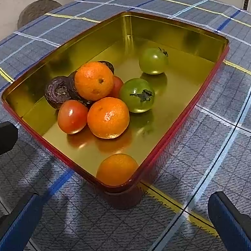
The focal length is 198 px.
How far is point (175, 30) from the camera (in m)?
0.25
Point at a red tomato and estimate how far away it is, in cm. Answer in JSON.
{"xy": [72, 116], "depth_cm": 18.5}
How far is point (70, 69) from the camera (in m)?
0.26
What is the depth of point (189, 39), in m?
0.25
